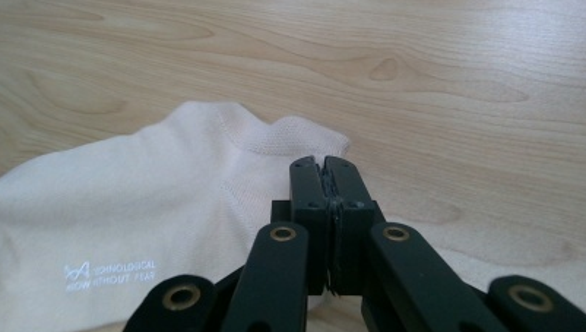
Estimate depth: the sock at x=154, y=217. Use cm. Just the number.
12.4

Quick one: depth of the point at x=161, y=228? Use cm. Just the number.
12.0

Check: the point at x=41, y=328 nearer than 5 cm to camera? Return a boolean.
False

How far is the point at x=161, y=228 away from the sock at x=154, y=217? Use cm. Just the number.
0.7

Give me the range from the camera to the point at x=40, y=106. Use cm. Just the number.
19.8

If I'm looking through this camera, how far away is the point at x=360, y=27? Use cm. Just the number.
16.6

